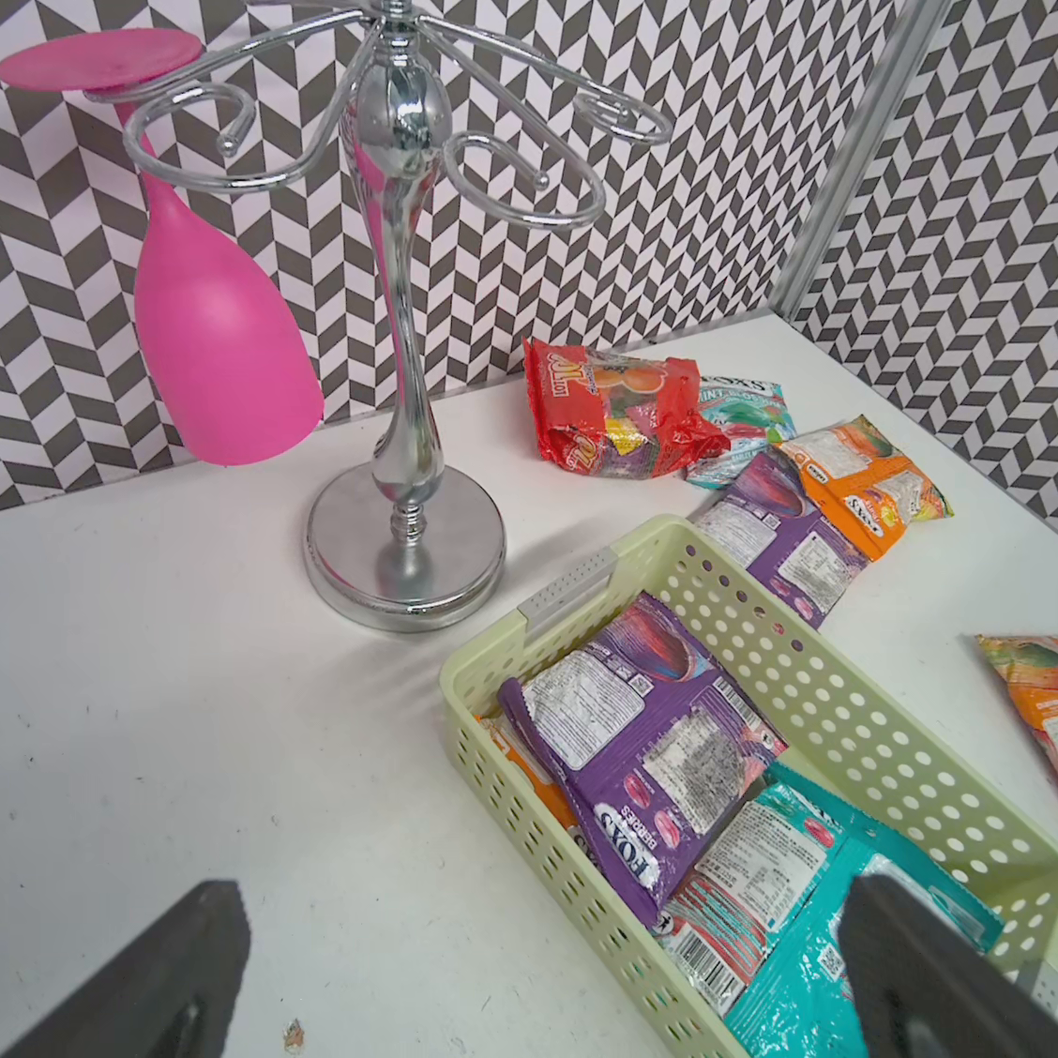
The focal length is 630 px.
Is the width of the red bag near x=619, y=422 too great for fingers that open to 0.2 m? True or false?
false
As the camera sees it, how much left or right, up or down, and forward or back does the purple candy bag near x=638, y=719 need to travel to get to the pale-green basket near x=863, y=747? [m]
right by 0.137 m / down by 0.018 m / forward by 0.012 m
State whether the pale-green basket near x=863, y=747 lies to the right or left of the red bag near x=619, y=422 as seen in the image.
right
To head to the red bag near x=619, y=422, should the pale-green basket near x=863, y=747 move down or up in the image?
up
